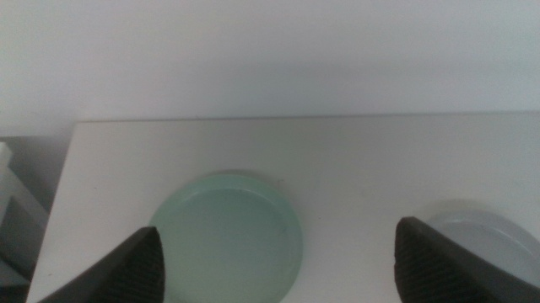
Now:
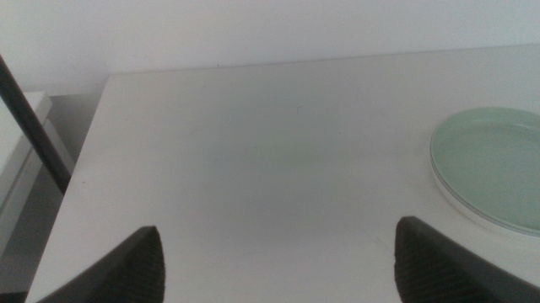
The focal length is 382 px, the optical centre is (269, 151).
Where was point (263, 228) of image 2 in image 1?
out of view
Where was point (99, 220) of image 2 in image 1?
out of view
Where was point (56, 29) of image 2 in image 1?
[16, 78]
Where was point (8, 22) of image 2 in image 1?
out of view
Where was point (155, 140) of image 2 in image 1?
[127, 221]
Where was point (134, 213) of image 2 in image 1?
out of view
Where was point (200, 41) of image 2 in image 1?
[177, 96]
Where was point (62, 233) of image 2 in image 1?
out of view
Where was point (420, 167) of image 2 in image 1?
hidden
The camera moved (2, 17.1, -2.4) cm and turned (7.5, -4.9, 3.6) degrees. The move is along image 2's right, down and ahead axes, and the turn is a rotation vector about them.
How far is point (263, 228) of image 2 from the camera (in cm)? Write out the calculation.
Match in image 1: out of view, so can't triangulate
Estimated depth ≈ 39.0 cm
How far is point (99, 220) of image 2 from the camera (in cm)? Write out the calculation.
Match in image 1: out of view, so can't triangulate
Estimated depth ≈ 40.5 cm
